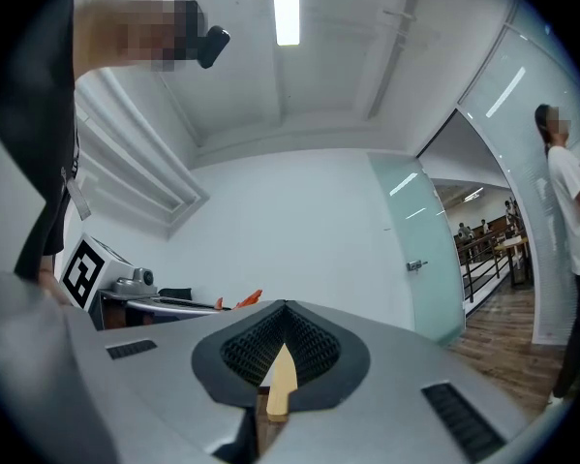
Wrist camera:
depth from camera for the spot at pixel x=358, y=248 1.269m
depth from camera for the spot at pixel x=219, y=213 1.401m
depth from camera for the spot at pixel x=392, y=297 1.122m
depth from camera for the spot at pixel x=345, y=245 1.280m
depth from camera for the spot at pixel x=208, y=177 1.542m
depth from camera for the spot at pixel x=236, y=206 1.416m
